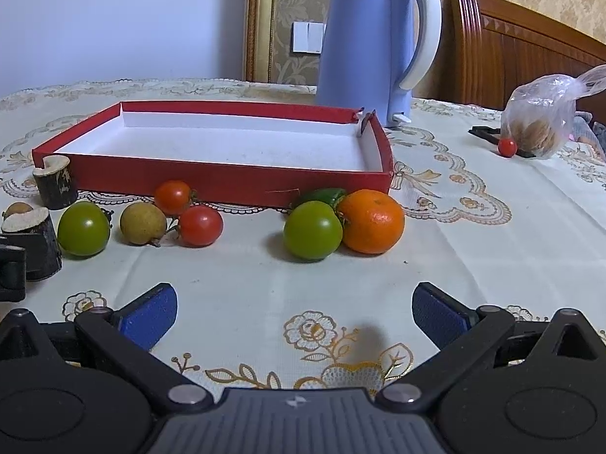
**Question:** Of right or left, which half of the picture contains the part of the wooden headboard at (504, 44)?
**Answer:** right

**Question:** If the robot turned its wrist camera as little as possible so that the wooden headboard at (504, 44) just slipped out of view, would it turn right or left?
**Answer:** left

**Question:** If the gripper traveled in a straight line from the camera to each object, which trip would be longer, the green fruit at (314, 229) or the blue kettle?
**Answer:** the blue kettle

